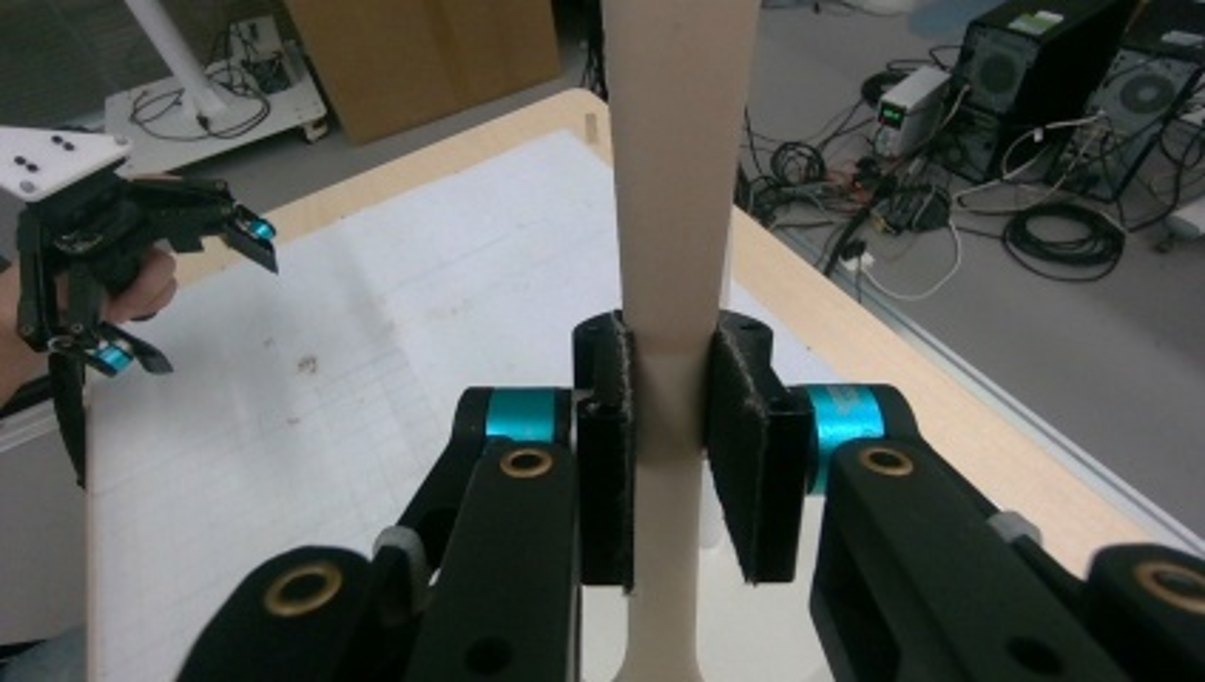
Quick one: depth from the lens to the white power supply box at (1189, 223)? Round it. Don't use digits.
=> one hundred twenty-six centimetres
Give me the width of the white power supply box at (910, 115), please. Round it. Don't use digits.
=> seventeen centimetres
